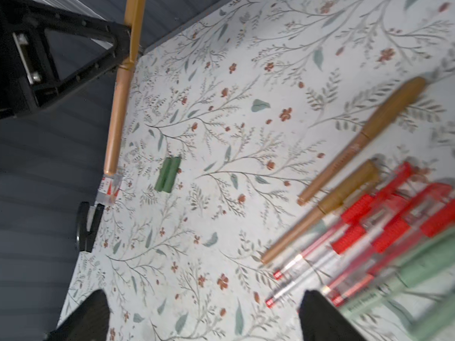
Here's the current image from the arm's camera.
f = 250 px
Along the line the hand is pointing, how far ahead of the fingertips does the brown pen seen at 412,88 lie?
Answer: 15.2 cm
Looking down from my wrist, is the brown pen seen at 412,88 off to my left?
Answer: nope
